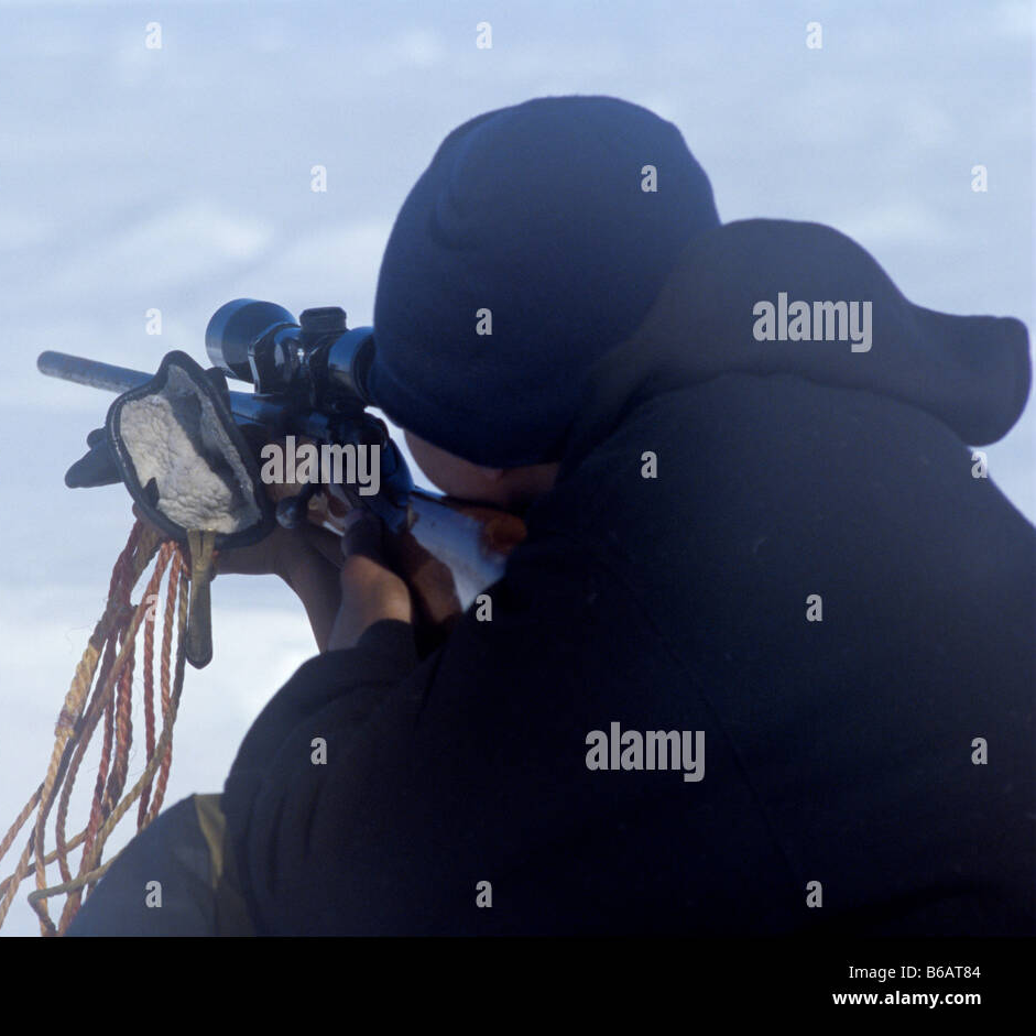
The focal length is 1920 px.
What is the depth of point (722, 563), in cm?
108.8
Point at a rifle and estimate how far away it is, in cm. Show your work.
Location: (269, 415)
Edges: (50, 351), (505, 553)
Span in the image = √((505 − 50)² + (553 − 351)²) = 498 px
Real span ≈ 39.5 cm
Distance from the camera = focal length × real span ÷ span in the image = 1920 × 39.5 ÷ 498 = 152.3 cm
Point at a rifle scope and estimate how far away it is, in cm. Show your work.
Location: (293, 353)
Edges: (206, 326), (364, 375)
Span in the image = √((364 − 206)² + (375 − 326)²) = 165 px
Real span ≈ 13.7 cm
Distance from the camera = focal length × real span ÷ span in the image = 1920 × 13.7 ÷ 165 = 159.4 cm
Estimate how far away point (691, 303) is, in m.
1.145
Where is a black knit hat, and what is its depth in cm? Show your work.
Location: (529, 269)
Edges: (414, 429), (640, 109)
Span in the image = √((640 − 414)² + (429 − 109)²) = 392 px
Real span ≈ 25.9 cm
Distance from the camera = focal length × real span ÷ span in the image = 1920 × 25.9 ÷ 392 = 126.9 cm
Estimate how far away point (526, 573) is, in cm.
113.0
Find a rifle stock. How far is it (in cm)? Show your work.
Location: (449, 553)
Edges: (396, 569), (524, 530)
Span in the image = √((524 − 396)² + (569 − 530)²) = 134 px
Real span ≈ 9.4 cm
Distance from the camera = focal length × real span ÷ span in the image = 1920 × 9.4 ÷ 134 = 134.7 cm
